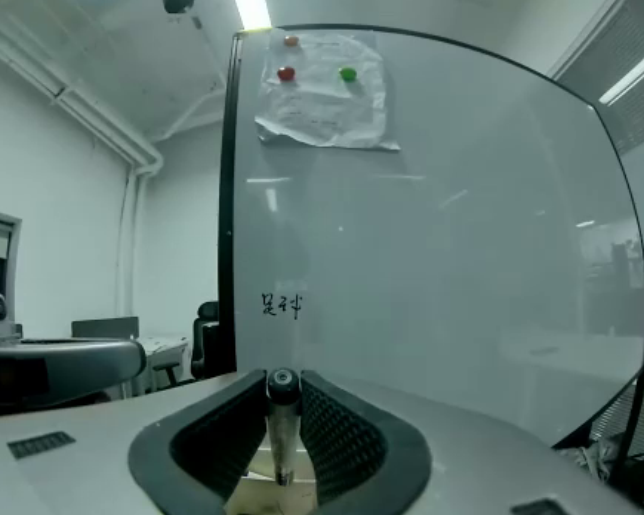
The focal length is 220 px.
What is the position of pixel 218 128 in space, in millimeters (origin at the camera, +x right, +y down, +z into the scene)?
(-1174, -1559, 2265)

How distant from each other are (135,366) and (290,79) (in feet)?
1.367

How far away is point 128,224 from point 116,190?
16.05 inches

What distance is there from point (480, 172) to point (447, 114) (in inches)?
4.32

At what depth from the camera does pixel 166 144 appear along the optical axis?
2.217 m

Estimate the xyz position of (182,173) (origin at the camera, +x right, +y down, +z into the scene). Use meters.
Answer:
(-1.552, -0.982, 2.167)

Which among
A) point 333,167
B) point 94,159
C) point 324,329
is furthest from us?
point 94,159

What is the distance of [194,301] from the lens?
196.9 cm

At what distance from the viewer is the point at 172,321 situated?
1923 mm

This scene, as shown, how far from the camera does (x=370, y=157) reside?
0.975ft

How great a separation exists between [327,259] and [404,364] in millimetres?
165

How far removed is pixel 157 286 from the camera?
196.9 centimetres

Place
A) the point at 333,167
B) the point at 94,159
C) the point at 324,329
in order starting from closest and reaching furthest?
the point at 324,329, the point at 333,167, the point at 94,159

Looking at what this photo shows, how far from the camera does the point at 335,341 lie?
25.9 centimetres

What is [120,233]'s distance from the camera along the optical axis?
1830mm

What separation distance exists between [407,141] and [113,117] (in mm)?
2469

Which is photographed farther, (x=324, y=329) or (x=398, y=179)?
(x=398, y=179)

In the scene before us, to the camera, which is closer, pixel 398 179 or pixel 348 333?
pixel 348 333

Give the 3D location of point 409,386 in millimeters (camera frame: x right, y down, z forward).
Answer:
(116, 163, 259)

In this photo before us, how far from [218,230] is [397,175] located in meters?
0.249

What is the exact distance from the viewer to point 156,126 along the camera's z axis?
197.7cm

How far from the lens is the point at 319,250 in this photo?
0.272 m
